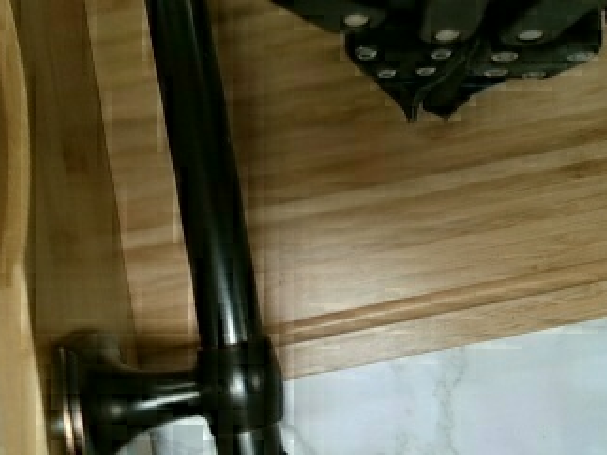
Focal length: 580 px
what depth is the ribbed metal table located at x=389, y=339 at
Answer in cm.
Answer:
Not in frame.
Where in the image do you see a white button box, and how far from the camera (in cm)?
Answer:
Not found.
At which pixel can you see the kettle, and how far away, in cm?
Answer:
Kettle not found.
